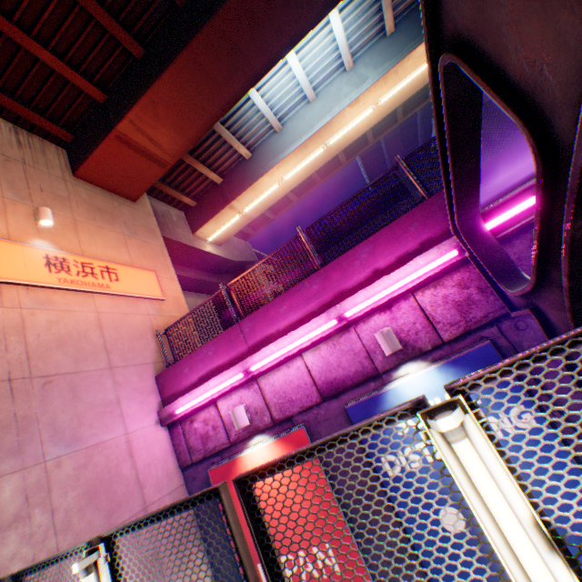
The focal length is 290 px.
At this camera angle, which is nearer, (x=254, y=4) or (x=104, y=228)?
(x=254, y=4)

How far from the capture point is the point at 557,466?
398cm

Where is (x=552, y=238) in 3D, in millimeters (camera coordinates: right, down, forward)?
(1913, -383, 2129)

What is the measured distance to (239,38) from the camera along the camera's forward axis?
7.77 m

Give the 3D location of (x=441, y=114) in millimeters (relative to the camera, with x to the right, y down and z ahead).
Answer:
(1292, -1518, 2498)

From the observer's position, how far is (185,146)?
983 centimetres

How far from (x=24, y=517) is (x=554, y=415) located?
8000 mm

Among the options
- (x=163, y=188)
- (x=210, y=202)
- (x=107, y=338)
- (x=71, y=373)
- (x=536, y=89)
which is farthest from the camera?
(x=210, y=202)

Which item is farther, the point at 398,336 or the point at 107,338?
the point at 107,338

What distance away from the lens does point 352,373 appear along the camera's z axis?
5.41 m

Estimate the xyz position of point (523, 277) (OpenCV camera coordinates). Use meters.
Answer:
(2.82, -0.16, 3.54)

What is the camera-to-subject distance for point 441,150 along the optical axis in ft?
9.39

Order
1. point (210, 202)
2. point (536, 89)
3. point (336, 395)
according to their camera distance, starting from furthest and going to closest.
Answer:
point (210, 202)
point (336, 395)
point (536, 89)

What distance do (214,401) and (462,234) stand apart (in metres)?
5.91

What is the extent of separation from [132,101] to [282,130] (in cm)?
614

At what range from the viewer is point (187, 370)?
23.5 ft

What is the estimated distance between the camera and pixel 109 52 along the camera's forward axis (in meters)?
8.15

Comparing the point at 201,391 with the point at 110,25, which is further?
the point at 110,25

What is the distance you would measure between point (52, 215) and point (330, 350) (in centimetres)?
748

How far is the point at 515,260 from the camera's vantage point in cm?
455

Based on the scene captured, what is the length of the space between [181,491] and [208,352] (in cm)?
313

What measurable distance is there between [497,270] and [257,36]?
8.64 m

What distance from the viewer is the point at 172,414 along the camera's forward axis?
6930mm
